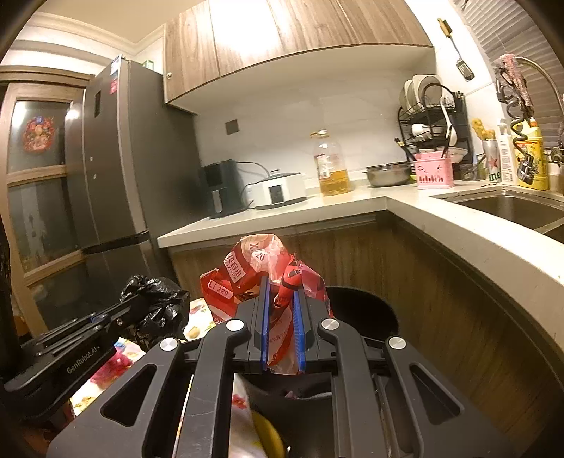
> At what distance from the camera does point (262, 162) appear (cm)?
130.1
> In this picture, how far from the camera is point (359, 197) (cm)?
76.4
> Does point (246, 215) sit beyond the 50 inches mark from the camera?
No.
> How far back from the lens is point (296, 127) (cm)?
121.3
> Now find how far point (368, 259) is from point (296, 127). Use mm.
891
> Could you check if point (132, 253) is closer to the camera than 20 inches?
No.
